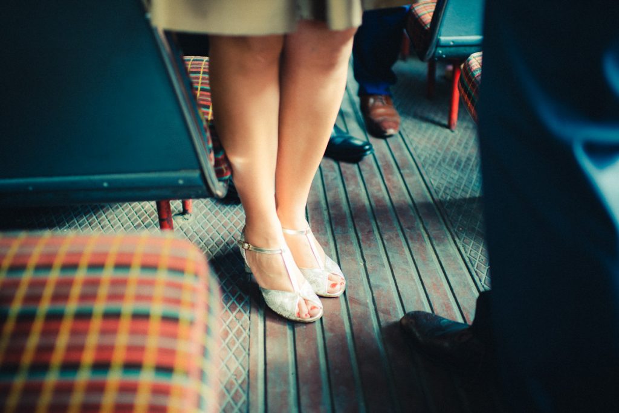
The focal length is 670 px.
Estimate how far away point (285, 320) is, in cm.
107.0
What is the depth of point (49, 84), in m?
0.802
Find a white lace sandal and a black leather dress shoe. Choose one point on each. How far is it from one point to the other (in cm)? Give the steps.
White lace sandal: pixel (280, 296), depth ≈ 105.7 cm
Black leather dress shoe: pixel (443, 340), depth ≈ 98.2 cm
Offset in the image plane ≈ 25.0 cm
Depth offset = 105.7 − 98.2 = 7.5 cm
Straight-line distance = √(offset in the image plane² + depth offset²) = √(25.0² + 7.5²) = 26.1 cm
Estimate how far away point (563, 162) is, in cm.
67.1
